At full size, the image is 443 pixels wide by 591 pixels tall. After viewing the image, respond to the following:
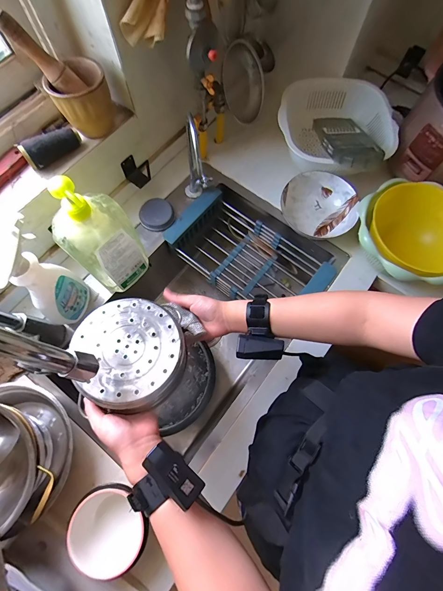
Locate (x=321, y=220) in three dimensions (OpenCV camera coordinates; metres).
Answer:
(0.248, -0.185, 0.714)

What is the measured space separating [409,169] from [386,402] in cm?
66.7

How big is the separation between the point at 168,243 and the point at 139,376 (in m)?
0.38

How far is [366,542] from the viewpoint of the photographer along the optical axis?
214 mm

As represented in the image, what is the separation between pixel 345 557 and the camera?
22.0cm

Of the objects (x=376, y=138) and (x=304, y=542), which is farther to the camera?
(x=376, y=138)

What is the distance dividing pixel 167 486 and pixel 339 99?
35.16 inches

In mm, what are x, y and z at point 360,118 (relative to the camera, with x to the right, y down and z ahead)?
(350, -447, 730)

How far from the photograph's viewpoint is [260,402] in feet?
1.93

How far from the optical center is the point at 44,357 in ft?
0.94

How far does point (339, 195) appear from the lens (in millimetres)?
694

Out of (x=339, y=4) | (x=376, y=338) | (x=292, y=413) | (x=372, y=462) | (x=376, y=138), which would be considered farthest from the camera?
(x=376, y=138)

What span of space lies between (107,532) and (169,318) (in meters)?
0.37

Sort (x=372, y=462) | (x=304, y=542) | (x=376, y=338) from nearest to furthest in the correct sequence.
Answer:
1. (x=372, y=462)
2. (x=304, y=542)
3. (x=376, y=338)

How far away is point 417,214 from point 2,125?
853mm

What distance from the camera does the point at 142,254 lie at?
607 mm

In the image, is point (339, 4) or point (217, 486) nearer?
point (217, 486)

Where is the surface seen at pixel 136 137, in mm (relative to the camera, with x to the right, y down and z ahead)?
(-184, -344, 628)

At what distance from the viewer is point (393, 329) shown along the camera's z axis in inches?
13.56

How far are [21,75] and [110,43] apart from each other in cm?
20.3

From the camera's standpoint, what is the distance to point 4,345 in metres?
0.26

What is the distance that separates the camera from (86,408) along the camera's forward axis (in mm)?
404

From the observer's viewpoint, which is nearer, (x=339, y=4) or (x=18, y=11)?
(x=18, y=11)
